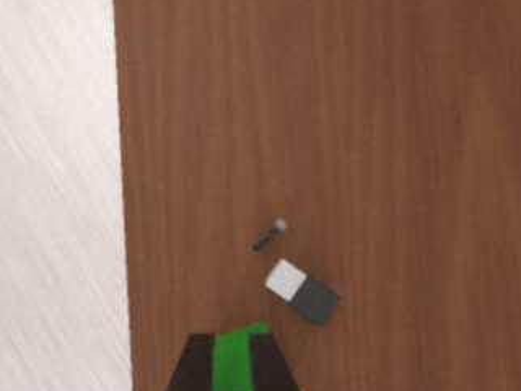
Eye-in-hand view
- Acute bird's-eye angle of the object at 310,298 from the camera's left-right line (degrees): 35
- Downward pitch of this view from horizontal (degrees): 86
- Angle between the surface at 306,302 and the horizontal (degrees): 1
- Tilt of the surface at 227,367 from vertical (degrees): 0
